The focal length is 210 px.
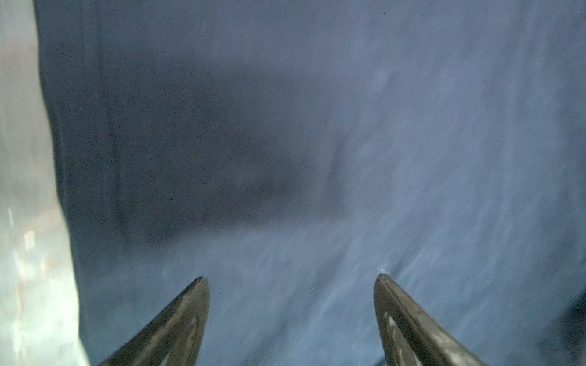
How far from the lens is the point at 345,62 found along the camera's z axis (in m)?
0.15

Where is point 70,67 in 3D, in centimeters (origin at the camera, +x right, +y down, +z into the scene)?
(-11.6, -5.3, 10.7)

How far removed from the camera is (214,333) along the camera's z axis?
0.14 m

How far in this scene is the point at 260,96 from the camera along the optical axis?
0.13 metres

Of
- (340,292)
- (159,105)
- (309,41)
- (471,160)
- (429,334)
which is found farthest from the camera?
(471,160)

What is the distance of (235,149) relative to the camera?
0.431 feet

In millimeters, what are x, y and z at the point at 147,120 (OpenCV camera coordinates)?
(-84, -30, 118)

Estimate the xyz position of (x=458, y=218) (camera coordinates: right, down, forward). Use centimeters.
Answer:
(15.4, 3.6, 19.0)

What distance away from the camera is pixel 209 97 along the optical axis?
125 mm

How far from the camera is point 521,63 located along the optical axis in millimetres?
198

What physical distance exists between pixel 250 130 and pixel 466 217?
0.21 m

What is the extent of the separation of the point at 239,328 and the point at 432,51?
0.25 m

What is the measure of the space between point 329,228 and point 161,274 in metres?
0.11

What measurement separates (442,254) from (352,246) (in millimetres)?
96

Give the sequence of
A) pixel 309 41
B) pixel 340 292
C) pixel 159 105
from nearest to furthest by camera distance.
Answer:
pixel 159 105, pixel 309 41, pixel 340 292

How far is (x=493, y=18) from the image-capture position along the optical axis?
0.603ft

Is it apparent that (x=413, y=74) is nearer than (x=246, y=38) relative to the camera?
No

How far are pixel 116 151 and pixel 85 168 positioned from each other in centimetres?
1.7

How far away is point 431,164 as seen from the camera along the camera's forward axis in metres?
0.18

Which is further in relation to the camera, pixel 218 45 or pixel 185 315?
pixel 218 45

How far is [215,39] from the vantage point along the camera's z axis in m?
0.12

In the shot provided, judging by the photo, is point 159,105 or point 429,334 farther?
point 159,105

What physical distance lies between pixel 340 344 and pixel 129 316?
0.15 m
